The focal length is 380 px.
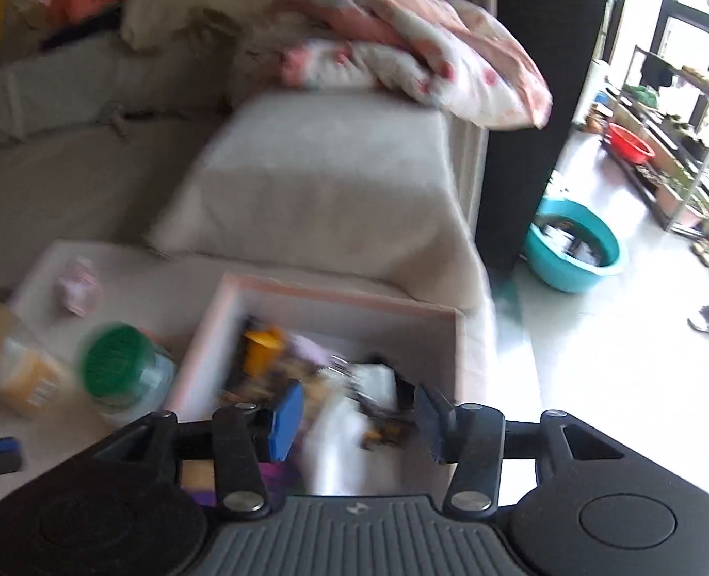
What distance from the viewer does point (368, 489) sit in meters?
0.261

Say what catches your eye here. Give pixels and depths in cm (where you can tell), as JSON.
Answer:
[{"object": "pink box", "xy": [352, 306], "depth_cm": 31.4}, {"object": "green-lidded jar", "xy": [120, 362], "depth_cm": 24.0}, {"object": "white cloth", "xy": [347, 440], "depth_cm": 25.0}, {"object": "tan-lidded jar", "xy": [6, 357]}]

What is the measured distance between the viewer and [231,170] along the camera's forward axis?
0.328 meters

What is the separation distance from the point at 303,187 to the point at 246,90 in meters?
0.349

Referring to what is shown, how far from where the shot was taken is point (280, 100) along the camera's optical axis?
0.405 meters

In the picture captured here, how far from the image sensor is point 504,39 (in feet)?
1.613

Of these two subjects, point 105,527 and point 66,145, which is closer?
point 105,527

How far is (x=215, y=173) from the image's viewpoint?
329 mm

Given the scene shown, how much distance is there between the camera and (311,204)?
338mm

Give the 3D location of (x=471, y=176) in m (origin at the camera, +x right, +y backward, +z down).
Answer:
(0.254, -0.787, -0.243)

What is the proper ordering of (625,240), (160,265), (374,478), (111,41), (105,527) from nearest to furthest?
(105,527) < (374,478) < (160,265) < (111,41) < (625,240)

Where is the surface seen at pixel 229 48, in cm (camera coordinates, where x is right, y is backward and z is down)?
(-28.9, -73.7, -56.1)

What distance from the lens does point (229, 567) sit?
0.132 ft

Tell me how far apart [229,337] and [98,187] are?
56.9cm

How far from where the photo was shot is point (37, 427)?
0.269m

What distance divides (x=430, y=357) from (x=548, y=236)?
3.629 feet

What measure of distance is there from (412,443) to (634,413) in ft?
3.233

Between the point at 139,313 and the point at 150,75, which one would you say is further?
the point at 150,75
